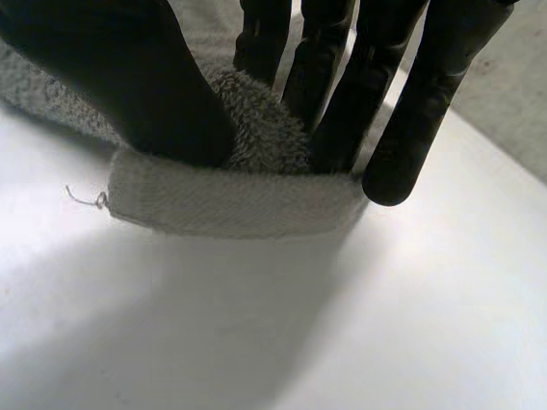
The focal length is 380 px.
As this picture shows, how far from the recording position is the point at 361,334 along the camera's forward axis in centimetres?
20.4

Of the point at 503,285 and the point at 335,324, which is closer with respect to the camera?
the point at 335,324

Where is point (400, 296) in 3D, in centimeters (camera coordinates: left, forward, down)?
(-7.7, 23.2, 5.6)

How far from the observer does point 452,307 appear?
240mm

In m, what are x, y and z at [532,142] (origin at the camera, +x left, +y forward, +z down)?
(-0.365, 0.530, -0.088)

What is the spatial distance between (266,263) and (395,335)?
8.2cm

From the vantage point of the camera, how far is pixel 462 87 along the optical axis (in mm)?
564

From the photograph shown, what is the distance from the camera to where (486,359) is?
0.725 ft

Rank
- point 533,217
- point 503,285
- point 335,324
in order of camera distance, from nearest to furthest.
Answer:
point 335,324
point 503,285
point 533,217

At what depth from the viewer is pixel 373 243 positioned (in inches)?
10.16

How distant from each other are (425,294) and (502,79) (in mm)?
438

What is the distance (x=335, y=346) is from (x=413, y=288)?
7.8cm

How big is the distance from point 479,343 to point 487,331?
1.5cm

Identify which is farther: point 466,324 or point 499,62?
point 499,62

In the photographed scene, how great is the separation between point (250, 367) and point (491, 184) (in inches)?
14.38

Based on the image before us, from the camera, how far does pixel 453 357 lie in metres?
0.212

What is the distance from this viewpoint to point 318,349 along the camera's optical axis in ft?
0.616

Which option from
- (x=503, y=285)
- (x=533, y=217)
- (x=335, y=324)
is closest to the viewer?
(x=335, y=324)

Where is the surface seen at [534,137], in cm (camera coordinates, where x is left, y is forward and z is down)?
(-36.6, 52.6, -9.5)

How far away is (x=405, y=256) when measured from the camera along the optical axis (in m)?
0.261

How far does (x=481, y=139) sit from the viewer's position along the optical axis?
53.7cm

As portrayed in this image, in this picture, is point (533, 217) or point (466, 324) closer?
point (466, 324)

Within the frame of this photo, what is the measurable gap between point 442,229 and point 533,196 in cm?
24.4
